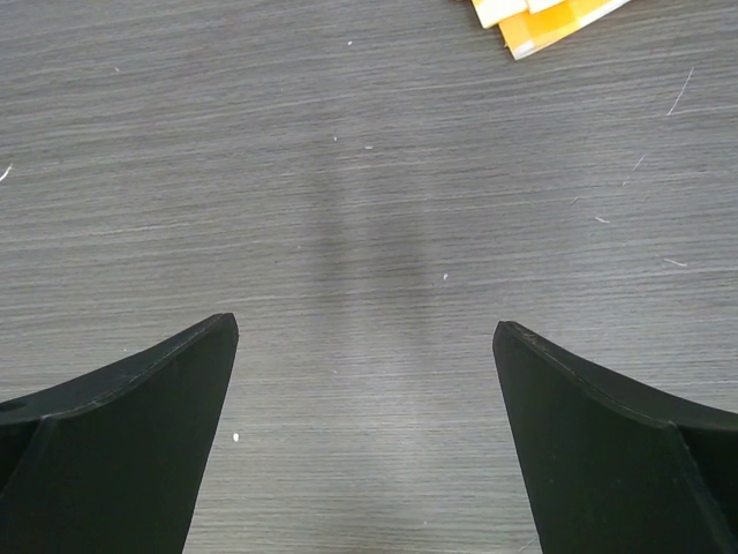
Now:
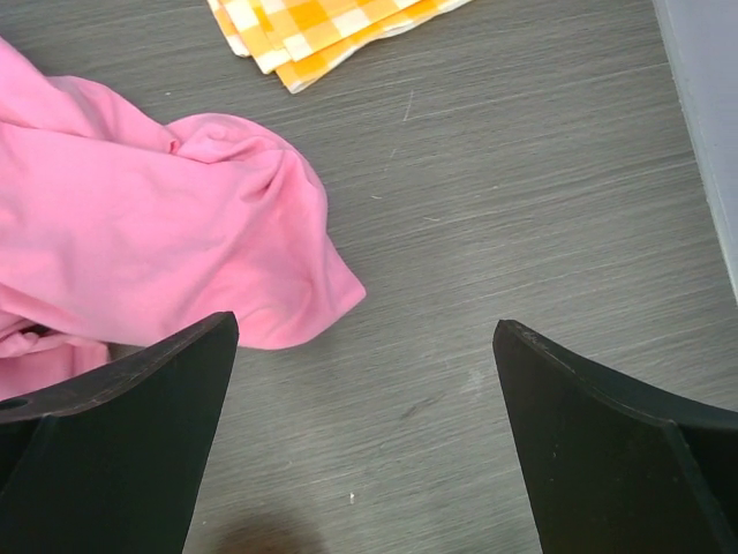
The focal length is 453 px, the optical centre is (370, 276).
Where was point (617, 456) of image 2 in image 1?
on the gripper
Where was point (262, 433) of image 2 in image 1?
[398, 481]
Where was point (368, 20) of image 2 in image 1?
out of view
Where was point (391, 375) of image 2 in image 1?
hidden
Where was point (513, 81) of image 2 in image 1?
out of view
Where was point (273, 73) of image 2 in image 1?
[495, 27]
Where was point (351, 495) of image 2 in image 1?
out of view
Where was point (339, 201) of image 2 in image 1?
[550, 217]
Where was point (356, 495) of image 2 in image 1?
out of view
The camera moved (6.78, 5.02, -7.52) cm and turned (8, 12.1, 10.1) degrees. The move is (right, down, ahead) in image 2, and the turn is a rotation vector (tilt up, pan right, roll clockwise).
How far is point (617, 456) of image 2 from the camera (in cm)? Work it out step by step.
Match in image 1: it moves with the camera, so can't triangulate
Depth by eye: about 7.6 cm
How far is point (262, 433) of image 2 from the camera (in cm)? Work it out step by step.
Match in image 1: (398, 481)
Lens distortion: small
Without the rotation = (398, 481) rotated by (-8, -12.1, -10.1) degrees = (345, 563)
Shift in y = 563 - 433 = 130 px
Pixels from centre = 563 - 276 = 287 px
Depth = (focal length * move down - pixels from centre * move ahead) / shift = (453 * 5.02 - 287 * (-7.52)) / 130 = (2274.06 - (-2158.24)) / 130 = 4432.3 / 130 = 34.1 cm
